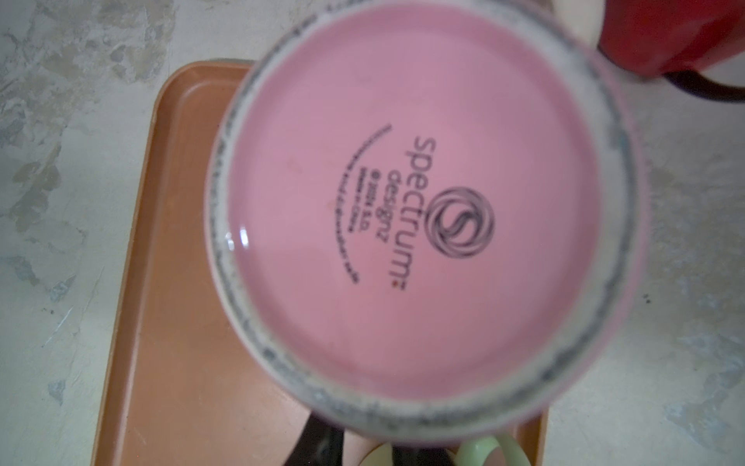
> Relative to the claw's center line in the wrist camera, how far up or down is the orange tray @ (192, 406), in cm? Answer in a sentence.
Relative to where the jaws point in the wrist view, the orange tray @ (192, 406) is 9.2cm down.
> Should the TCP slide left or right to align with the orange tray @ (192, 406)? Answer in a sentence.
Aligning the TCP with the orange tray @ (192, 406) requires a shift to the left.
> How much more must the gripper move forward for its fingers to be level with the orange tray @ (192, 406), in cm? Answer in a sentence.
Ignoring sideways offset, the orange tray @ (192, 406) is ahead of the fingertips along the gripper's axis by 4.7cm.
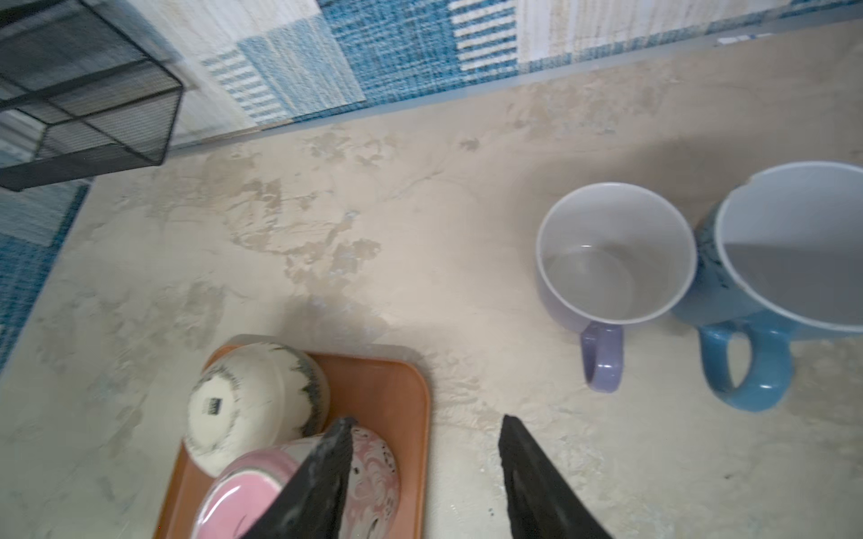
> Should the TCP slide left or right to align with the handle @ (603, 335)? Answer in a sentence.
Aligning the TCP with the handle @ (603, 335) requires a shift to the right.
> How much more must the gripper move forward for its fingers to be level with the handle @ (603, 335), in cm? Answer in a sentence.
Ignoring sideways offset, the handle @ (603, 335) is ahead of the fingertips along the gripper's axis by 8.3cm.
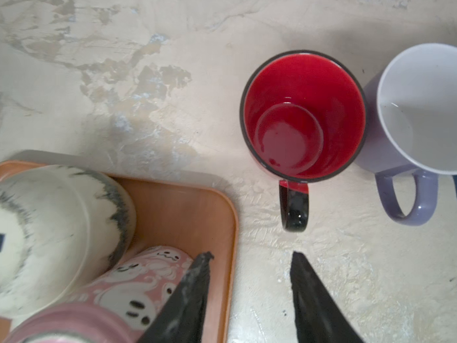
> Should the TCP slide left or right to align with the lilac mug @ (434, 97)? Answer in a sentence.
Aligning the TCP with the lilac mug @ (434, 97) requires a shift to the right.
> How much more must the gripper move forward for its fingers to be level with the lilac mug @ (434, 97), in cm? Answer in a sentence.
Ignoring sideways offset, the lilac mug @ (434, 97) is ahead of the fingertips along the gripper's axis by 12.2cm.
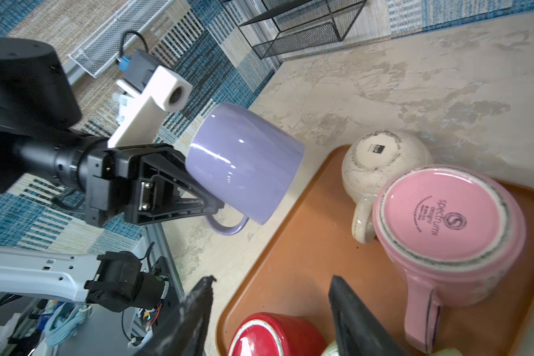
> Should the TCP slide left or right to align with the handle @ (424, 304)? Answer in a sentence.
Aligning the TCP with the handle @ (424, 304) requires a shift to the right.
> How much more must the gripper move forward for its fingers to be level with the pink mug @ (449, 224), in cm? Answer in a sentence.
Ignoring sideways offset, the pink mug @ (449, 224) is ahead of the fingertips along the gripper's axis by 4.8cm.
